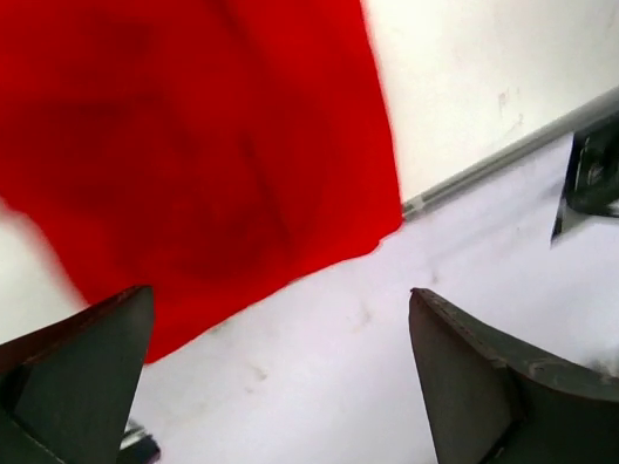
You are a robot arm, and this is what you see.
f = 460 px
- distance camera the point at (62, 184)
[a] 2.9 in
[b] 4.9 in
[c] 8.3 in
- c
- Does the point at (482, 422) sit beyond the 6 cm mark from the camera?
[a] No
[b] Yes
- b
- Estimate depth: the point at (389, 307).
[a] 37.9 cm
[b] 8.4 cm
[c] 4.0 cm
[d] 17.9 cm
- a
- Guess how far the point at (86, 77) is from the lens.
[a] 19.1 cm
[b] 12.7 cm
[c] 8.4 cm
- a
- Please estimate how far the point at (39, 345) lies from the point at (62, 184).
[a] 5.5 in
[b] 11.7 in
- a
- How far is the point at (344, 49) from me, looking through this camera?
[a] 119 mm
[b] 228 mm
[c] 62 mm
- b
